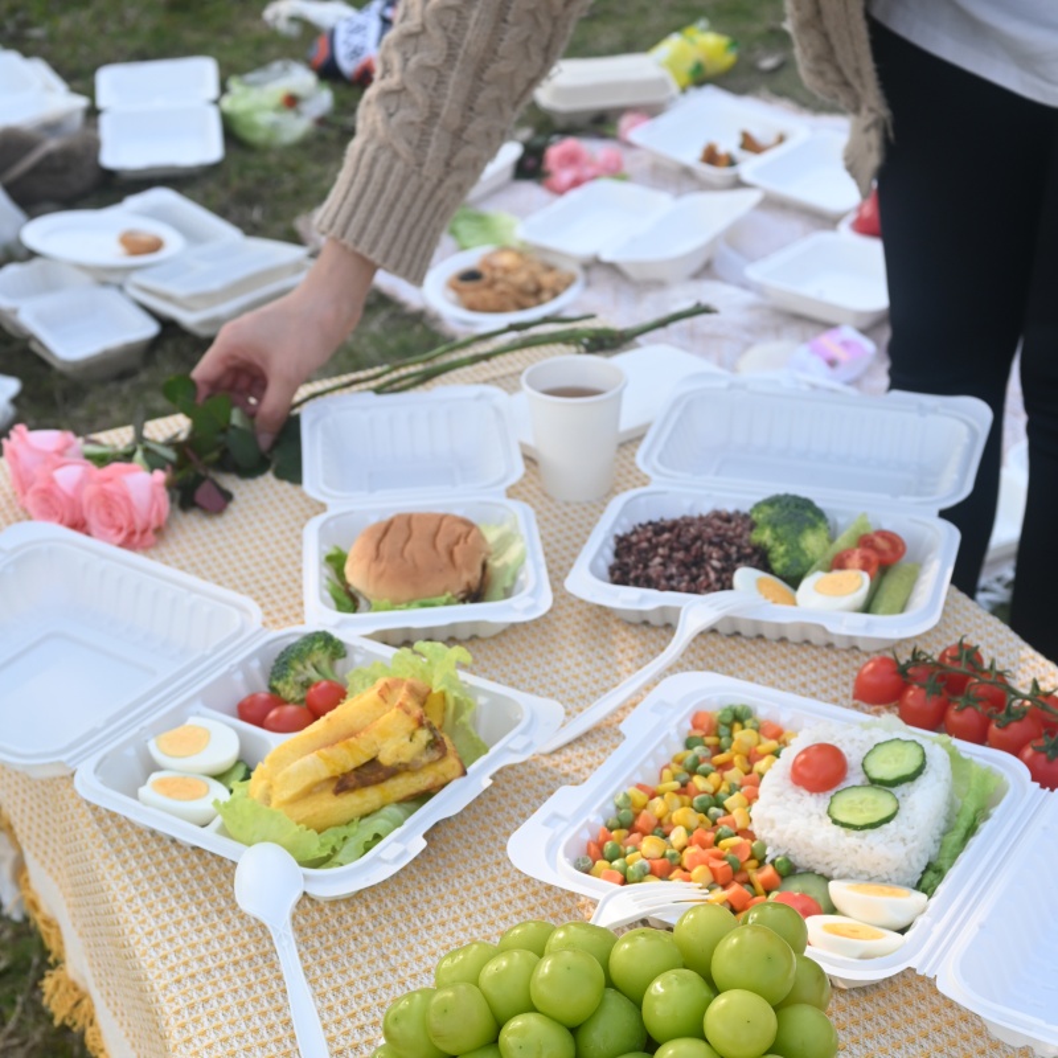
Q1. Camera distance of the plate with cookies at (102, 238)? Reply in plain English.
A1. Maybe 215.3 cm.

Q2. Camera-wise, the food tray at (794, 712) or the white foam takeout container at (808, 463), which is closer? Reply in plain English.
A2. The food tray is closer to the camera.

Q3. distance camera the spot at pixel (527, 614)
Reply in plain English.
A3. The spot at pixel (527, 614) sits about 112.8 cm away.

Q4. How much farther than the white plastic spoon at (659, 663) is the spot at pixel (452, 463) from the camera? Reply in plain English.
A4. Close to 23.8 cm.

Q5. If you stretched a string from the food tray at (794, 712) straight to the white plastic spoon at (659, 663), how long would it be? Reply in plain English.
A5. My estimate is 8.0 cm.

